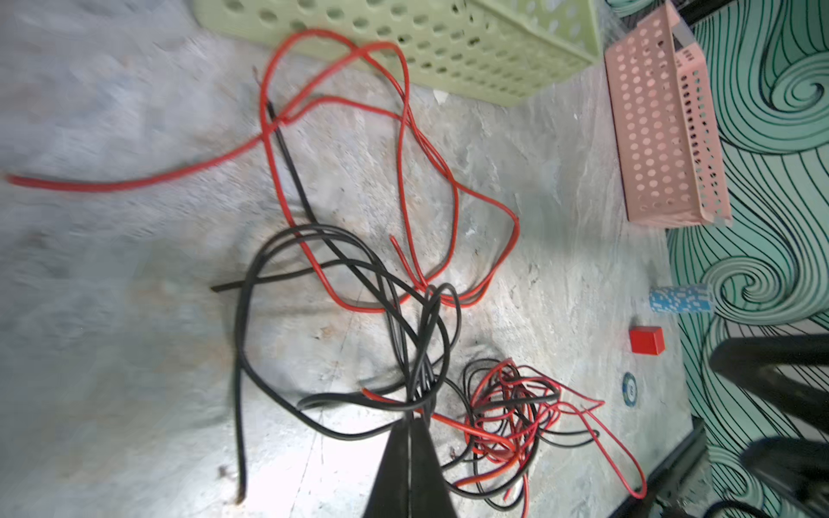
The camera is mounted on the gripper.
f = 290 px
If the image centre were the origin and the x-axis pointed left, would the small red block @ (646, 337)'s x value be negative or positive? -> negative
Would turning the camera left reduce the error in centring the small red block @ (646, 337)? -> no
